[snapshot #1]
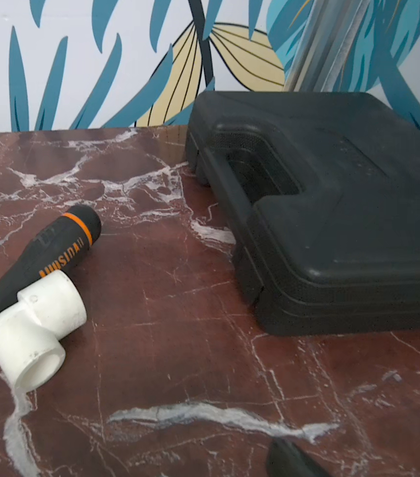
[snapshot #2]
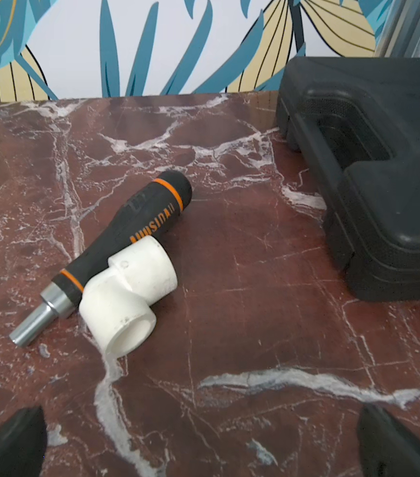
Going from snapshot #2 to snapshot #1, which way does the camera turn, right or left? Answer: right
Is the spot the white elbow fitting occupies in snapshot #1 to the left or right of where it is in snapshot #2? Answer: left
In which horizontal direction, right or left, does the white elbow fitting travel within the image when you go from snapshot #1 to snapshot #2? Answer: right
